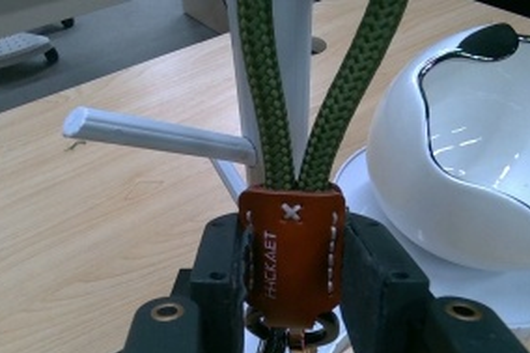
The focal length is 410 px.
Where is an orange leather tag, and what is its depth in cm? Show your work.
Pixel: (292, 219)
Edges: (292, 191), (292, 327)
Apparent size = 327 - 191 = 136 px
Actual size ≈ 3.2 cm
Distance from the camera = focal length * actual size / apparent size = 410 * 3.2 / 136 = 9.6 cm
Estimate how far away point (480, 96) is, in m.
0.25
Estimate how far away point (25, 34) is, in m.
1.85
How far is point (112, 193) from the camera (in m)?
0.30
